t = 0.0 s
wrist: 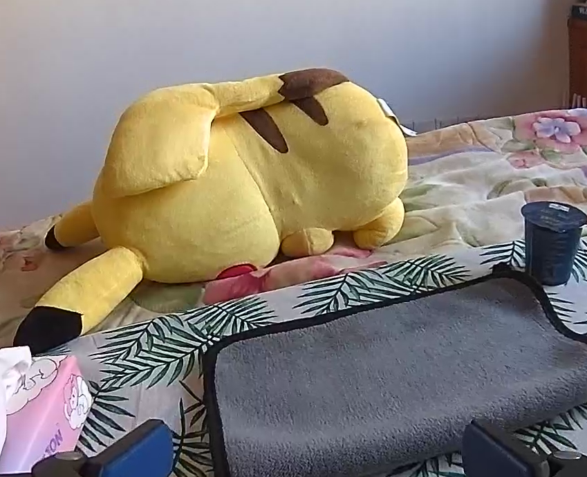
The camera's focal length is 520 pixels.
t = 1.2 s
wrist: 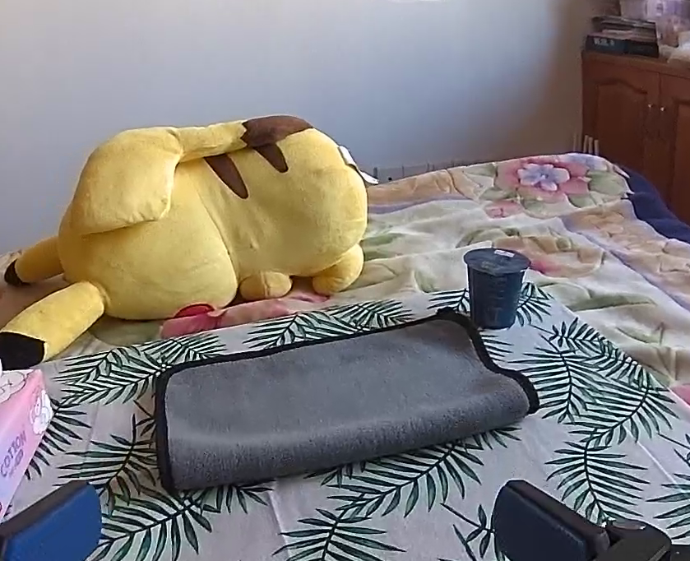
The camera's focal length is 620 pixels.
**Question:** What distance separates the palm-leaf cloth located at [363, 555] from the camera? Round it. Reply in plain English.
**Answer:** Looking through the camera, the palm-leaf cloth located at [363, 555] is about 0.35 m away.

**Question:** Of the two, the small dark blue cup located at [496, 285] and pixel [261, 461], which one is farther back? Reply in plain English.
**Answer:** Between the small dark blue cup located at [496, 285] and pixel [261, 461], the one lying at greater depth is the small dark blue cup located at [496, 285].

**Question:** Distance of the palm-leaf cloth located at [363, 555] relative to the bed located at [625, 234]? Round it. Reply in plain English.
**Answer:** In the real scene, the bed located at [625, 234] and the palm-leaf cloth located at [363, 555] are separated by 0.75 m, point to point.

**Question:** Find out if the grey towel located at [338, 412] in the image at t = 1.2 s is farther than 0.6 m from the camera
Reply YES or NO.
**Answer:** NO

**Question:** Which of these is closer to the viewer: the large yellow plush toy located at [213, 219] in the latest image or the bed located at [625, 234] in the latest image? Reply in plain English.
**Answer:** Of the two, the large yellow plush toy located at [213, 219] in the latest image and the bed located at [625, 234] in the latest image, the one nearest the camera is the large yellow plush toy.

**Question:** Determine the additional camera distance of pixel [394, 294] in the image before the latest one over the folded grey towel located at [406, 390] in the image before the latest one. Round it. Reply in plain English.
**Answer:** Measured from the camera, pixel [394, 294] in the image before the latest one sits behind the folded grey towel located at [406, 390] in the image before the latest one by 0.14 m.

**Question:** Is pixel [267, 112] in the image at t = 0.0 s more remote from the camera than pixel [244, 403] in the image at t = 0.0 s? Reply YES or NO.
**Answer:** YES

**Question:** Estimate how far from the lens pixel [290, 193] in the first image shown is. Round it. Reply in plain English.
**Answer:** From the lens, pixel [290, 193] in the first image shown is about 0.58 m away.

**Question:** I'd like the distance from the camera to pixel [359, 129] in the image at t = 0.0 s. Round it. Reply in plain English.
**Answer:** The image puts pixel [359, 129] in the image at t = 0.0 s at a depth of 0.58 m.

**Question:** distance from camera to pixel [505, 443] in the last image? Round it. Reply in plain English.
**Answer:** As far as I can tell, pixel [505, 443] in the last image is 0.44 m from the camera.

